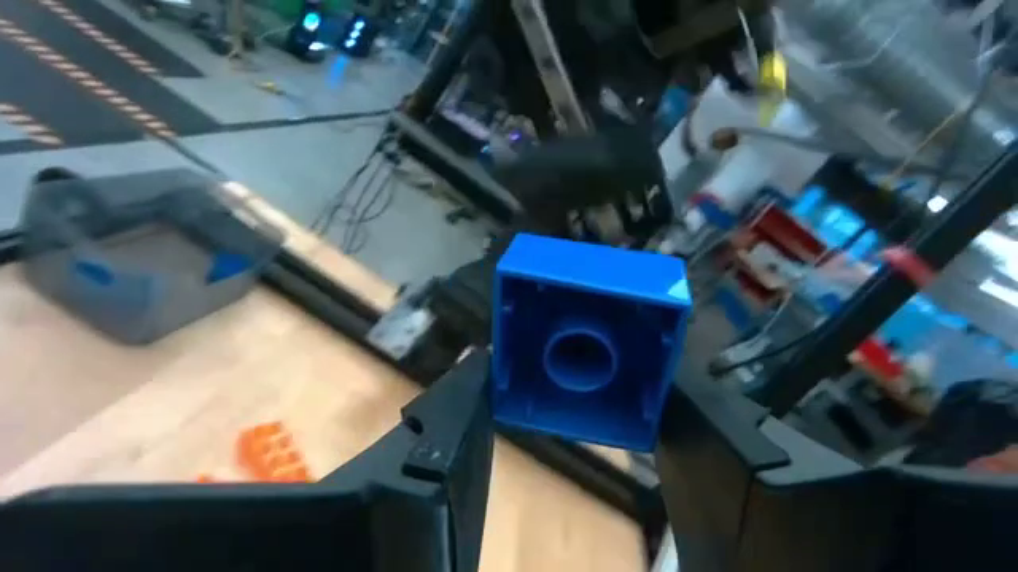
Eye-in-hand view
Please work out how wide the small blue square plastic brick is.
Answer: Around 1.2 inches across.
